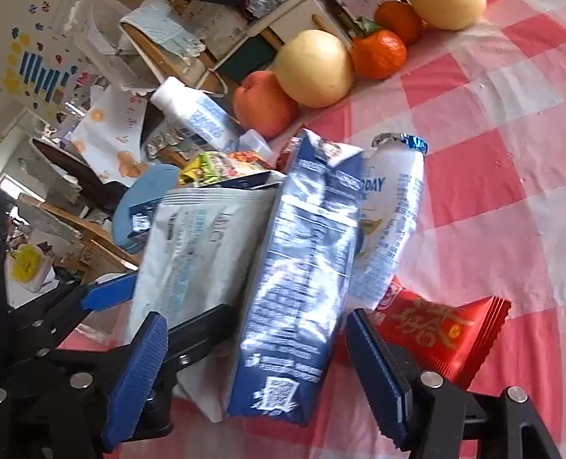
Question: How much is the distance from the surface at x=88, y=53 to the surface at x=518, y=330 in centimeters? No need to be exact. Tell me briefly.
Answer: About 156 centimeters.

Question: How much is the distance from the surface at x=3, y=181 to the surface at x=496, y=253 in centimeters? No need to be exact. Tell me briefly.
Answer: About 531 centimeters.

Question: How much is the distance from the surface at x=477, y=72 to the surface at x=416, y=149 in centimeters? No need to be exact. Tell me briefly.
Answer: About 13 centimeters.

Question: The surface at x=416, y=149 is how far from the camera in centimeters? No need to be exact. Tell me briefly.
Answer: It's 17 centimeters away.

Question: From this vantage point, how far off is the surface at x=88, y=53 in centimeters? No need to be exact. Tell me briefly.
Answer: It's about 104 centimeters away.

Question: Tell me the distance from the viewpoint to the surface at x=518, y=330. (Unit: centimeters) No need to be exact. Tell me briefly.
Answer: I'd say 11 centimeters.

